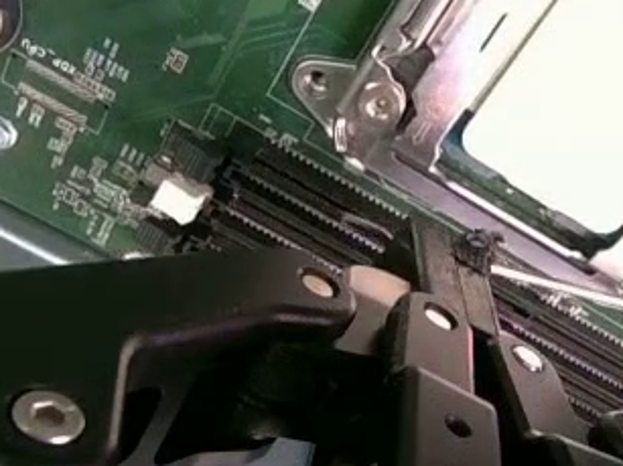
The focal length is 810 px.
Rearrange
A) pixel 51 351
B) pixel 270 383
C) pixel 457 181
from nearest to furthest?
pixel 51 351 < pixel 270 383 < pixel 457 181

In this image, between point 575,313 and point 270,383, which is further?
point 575,313

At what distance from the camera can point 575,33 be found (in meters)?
0.14

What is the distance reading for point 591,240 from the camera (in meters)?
0.17

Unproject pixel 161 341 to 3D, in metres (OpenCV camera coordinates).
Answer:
(-0.016, 0.012, 0.088)

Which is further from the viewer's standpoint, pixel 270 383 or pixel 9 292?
pixel 270 383

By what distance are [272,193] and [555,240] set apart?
0.06m

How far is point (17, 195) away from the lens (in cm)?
18.6

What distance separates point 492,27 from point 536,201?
37mm

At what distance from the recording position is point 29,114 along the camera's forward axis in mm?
176

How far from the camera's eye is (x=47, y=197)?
0.608ft

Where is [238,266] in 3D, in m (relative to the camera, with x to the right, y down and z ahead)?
(-0.009, 0.005, 0.107)

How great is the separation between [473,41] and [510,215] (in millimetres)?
38

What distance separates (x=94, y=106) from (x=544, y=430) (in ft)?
0.38

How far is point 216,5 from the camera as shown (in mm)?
158

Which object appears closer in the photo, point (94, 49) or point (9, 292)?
point (9, 292)

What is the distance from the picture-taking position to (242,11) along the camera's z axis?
158 millimetres

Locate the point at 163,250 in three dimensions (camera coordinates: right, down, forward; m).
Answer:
(-0.029, 0.004, 0.165)

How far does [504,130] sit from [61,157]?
9.4cm

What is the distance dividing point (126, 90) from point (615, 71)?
0.10m

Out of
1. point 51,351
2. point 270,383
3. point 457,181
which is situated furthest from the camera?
point 457,181

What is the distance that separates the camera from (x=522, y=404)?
0.11 meters

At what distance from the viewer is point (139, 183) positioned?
179mm
